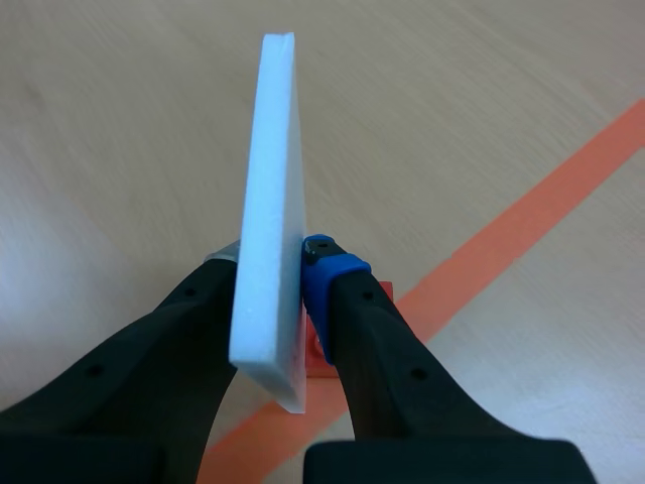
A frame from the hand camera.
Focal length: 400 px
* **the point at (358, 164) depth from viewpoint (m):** 0.208
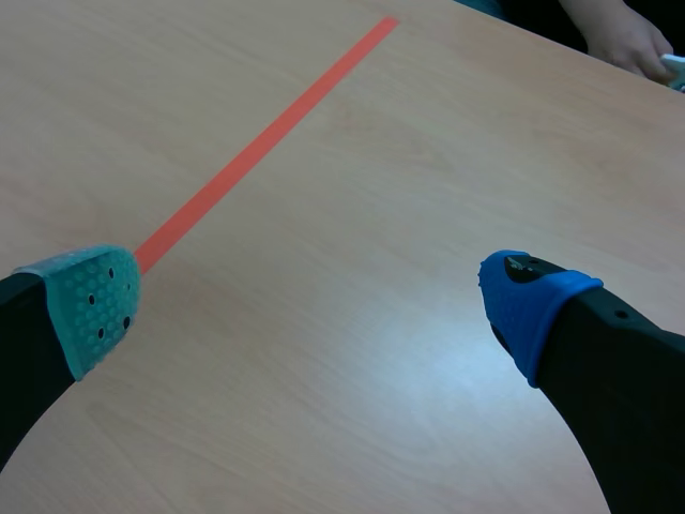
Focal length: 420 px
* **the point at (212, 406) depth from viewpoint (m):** 0.278
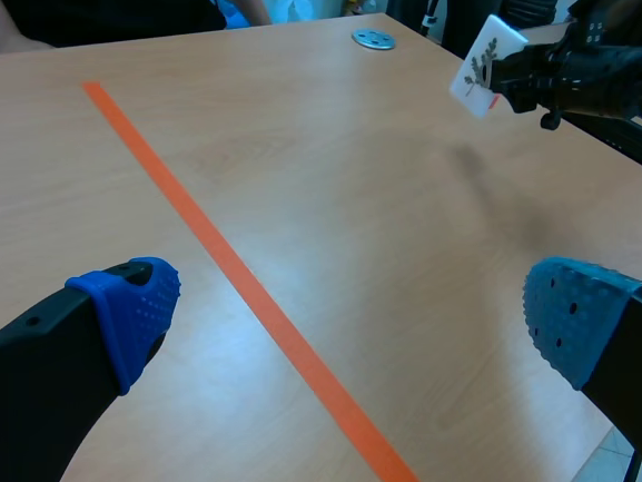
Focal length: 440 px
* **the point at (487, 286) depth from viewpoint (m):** 0.386
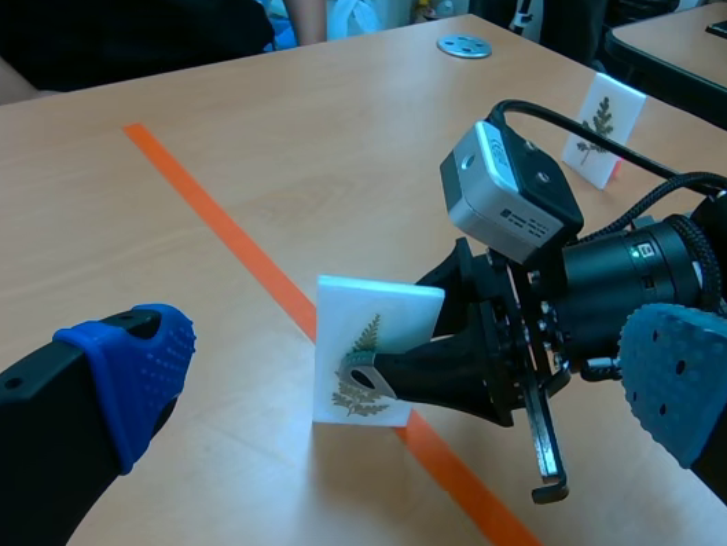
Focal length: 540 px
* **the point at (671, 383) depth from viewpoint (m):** 0.096
